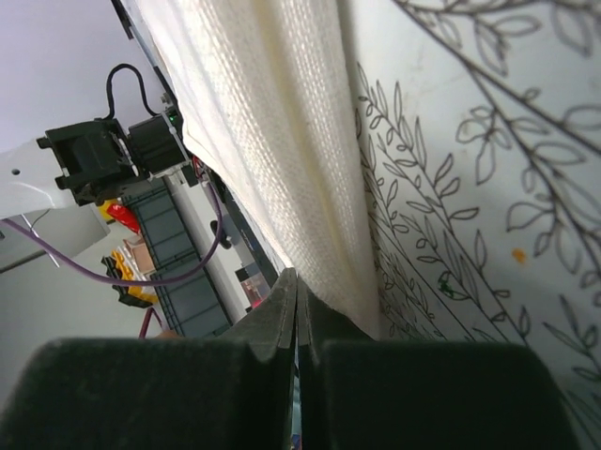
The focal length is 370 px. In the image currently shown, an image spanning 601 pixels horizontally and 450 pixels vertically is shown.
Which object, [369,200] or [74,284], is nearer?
[369,200]

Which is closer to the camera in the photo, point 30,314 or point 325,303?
point 325,303

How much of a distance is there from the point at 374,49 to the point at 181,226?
272.7cm

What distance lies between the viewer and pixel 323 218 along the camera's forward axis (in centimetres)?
8.0

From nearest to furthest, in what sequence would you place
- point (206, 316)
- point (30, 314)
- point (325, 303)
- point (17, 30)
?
1. point (325, 303)
2. point (17, 30)
3. point (206, 316)
4. point (30, 314)

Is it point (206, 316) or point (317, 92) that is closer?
point (317, 92)

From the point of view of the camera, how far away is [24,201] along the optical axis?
0.367 metres

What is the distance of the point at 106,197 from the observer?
1.359ft

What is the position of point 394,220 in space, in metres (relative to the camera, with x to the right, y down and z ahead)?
(0.019, -0.002, 0.074)

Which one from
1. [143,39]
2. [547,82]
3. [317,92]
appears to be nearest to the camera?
[547,82]

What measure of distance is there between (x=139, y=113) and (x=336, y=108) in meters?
0.795

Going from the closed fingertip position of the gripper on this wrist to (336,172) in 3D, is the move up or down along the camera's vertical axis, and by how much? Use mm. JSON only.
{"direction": "up", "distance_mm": 30}

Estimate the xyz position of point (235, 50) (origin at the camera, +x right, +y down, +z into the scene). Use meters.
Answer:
(-0.011, -0.031, 0.063)

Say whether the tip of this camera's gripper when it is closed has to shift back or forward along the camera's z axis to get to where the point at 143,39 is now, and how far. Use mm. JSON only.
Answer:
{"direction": "forward", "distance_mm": 317}

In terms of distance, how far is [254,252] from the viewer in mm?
396

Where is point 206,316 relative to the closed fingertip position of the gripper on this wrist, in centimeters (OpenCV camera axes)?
(-60.6, 54.2, 221.4)

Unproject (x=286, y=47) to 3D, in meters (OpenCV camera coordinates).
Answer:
(-0.002, -0.030, 0.061)

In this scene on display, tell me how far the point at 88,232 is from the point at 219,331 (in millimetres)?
1368

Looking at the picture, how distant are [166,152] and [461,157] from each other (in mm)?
430

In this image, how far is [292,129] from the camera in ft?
0.230

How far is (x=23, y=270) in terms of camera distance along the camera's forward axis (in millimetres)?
2683

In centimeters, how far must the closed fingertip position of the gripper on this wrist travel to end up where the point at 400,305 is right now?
6.3

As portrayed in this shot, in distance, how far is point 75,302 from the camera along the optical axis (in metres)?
2.577

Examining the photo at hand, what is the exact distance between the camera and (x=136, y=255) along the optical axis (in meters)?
2.581

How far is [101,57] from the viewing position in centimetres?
63.0

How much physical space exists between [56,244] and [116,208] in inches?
71.19

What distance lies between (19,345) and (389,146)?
3185mm
